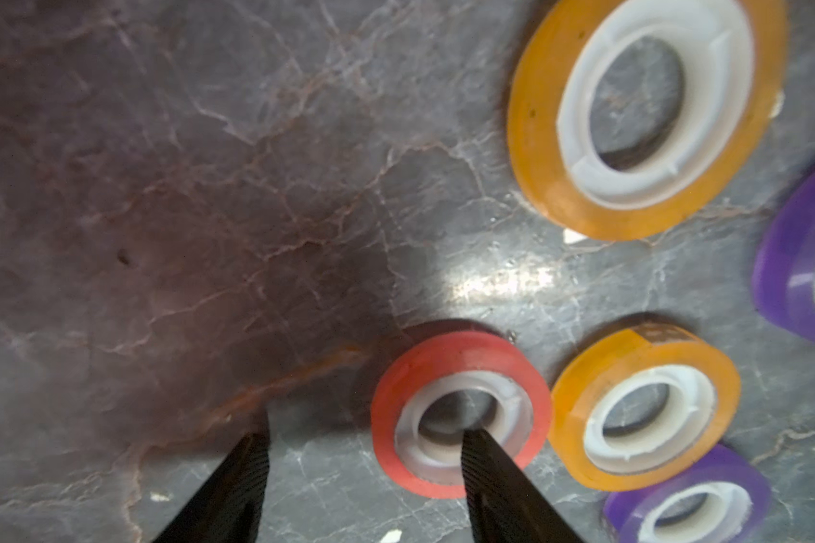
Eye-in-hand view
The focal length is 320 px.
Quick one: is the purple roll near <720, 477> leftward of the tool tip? No.
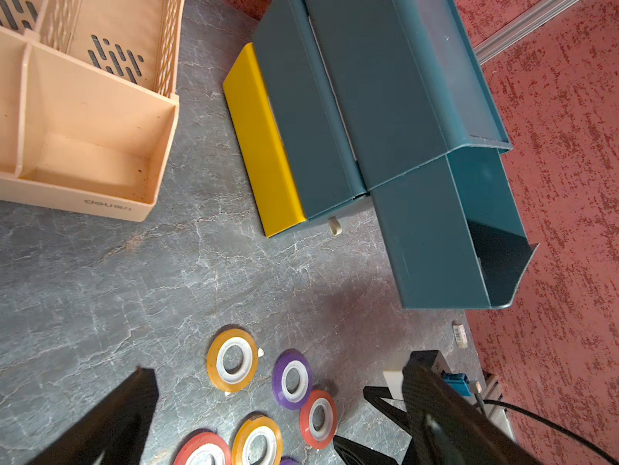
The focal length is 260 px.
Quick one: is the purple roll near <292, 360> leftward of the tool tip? No.
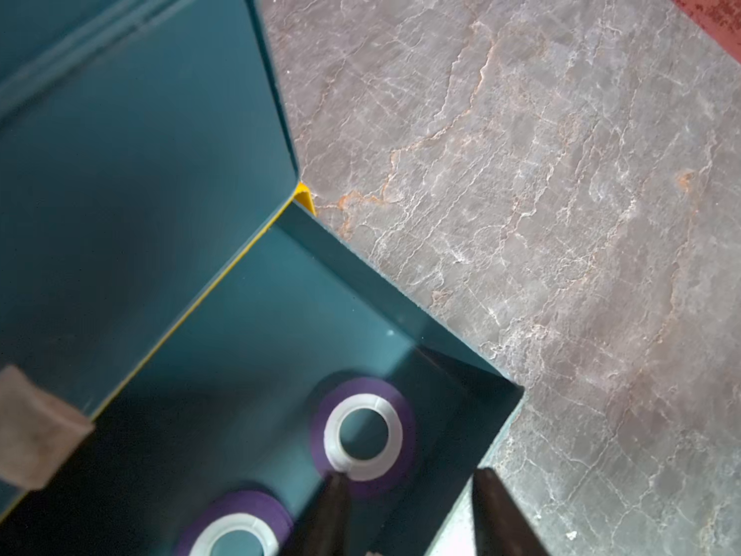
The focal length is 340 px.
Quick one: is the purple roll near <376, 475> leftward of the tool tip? Yes.
